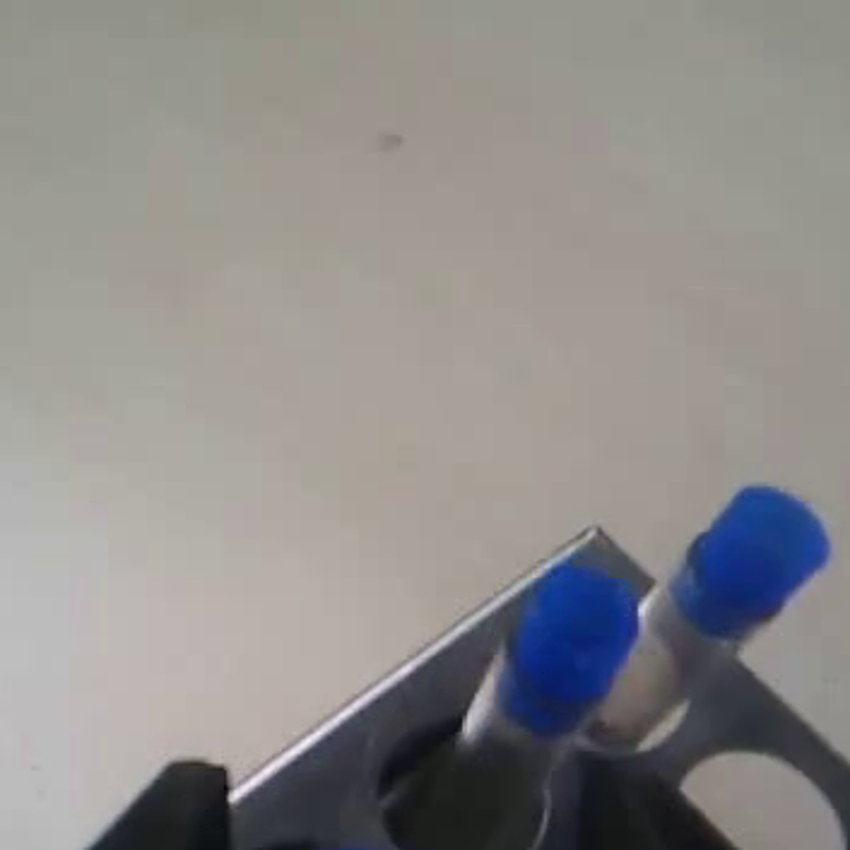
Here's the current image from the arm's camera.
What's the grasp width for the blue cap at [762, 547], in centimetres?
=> 1.1 cm.
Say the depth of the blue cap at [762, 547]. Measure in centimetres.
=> 13.0 cm.
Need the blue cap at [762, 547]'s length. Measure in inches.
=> 0.7 in.
